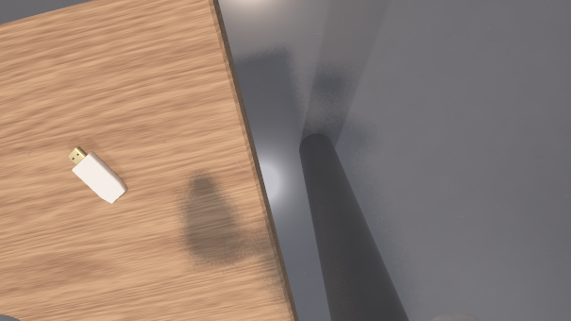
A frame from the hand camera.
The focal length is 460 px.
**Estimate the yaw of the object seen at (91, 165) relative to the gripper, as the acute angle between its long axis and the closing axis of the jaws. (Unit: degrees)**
48°

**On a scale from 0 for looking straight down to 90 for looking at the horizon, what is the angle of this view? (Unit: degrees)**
19°

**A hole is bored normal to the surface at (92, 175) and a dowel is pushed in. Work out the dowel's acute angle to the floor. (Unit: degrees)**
90°

